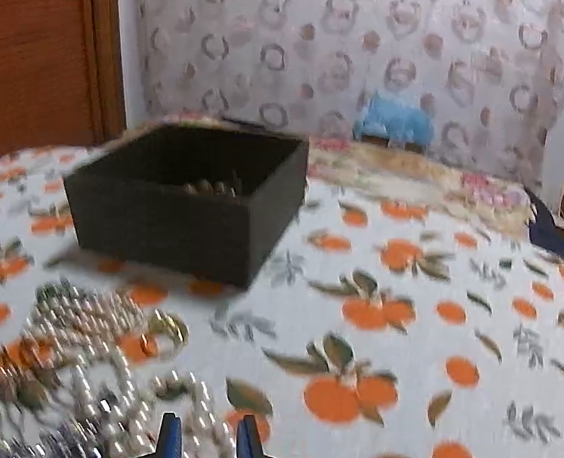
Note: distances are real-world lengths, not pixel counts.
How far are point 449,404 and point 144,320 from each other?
0.538 ft

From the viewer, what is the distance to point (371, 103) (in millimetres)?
2043

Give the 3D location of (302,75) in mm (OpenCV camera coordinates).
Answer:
(128, -804, 2069)

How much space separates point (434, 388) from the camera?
0.609ft

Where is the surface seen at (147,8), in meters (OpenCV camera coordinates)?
(-0.674, -1.300, 2.046)

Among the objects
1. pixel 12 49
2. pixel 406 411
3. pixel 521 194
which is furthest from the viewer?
pixel 521 194

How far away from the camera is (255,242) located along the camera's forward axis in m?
0.229

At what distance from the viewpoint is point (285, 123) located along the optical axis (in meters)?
2.206

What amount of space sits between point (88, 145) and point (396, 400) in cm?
141.3

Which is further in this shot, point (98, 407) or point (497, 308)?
point (497, 308)

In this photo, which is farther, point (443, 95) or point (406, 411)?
point (443, 95)

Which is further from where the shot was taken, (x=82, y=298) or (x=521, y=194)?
(x=521, y=194)

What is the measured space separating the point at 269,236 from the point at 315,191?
0.404 ft

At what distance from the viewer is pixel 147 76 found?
224.7 centimetres

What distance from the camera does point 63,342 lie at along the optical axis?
0.187m

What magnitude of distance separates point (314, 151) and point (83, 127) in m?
0.780

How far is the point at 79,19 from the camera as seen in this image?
3.743ft

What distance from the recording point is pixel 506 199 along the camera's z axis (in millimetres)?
1242

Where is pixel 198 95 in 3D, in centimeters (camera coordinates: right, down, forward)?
(-43.6, -77.0, 223.7)

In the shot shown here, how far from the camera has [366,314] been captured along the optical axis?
0.230 metres

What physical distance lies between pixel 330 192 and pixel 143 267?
183mm

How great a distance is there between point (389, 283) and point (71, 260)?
21.0 cm

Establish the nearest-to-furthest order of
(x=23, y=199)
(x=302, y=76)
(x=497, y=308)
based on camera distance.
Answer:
(x=497, y=308) < (x=23, y=199) < (x=302, y=76)
